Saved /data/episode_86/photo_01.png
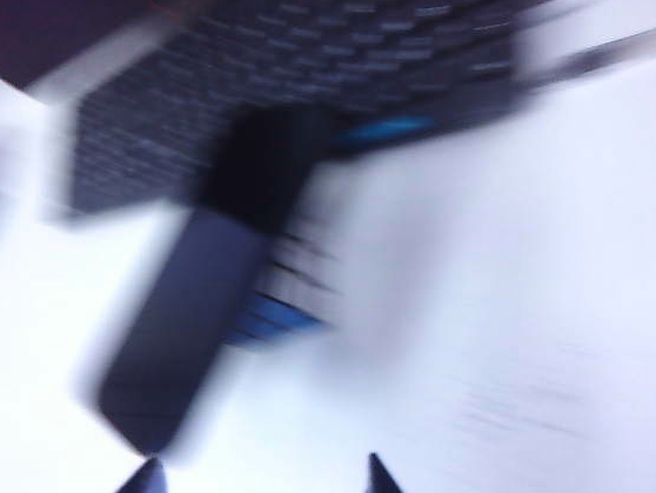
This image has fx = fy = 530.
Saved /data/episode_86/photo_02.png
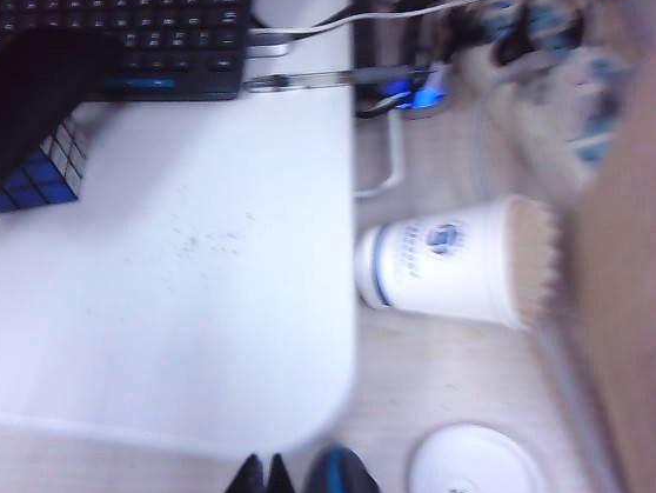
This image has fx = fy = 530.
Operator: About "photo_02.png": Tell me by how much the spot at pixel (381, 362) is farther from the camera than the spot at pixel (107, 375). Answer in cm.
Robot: 5.5cm
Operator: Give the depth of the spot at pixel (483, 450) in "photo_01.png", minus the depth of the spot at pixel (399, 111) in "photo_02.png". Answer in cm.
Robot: -26.4cm
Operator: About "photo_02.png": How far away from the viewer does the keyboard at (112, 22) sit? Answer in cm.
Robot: 41.5cm
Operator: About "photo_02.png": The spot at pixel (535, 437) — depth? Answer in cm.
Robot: 30.2cm
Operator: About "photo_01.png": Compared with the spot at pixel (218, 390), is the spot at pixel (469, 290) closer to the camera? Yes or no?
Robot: Yes
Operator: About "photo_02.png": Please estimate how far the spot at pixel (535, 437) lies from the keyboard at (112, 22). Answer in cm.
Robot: 41.4cm
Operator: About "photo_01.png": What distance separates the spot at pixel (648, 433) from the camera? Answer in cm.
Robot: 17.2cm
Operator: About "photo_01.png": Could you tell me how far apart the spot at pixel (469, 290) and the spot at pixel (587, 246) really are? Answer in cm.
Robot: 4.9cm
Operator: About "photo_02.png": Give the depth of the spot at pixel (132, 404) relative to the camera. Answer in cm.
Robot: 26.9cm
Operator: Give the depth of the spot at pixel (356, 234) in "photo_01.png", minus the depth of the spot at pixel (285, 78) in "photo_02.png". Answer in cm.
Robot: -12.5cm
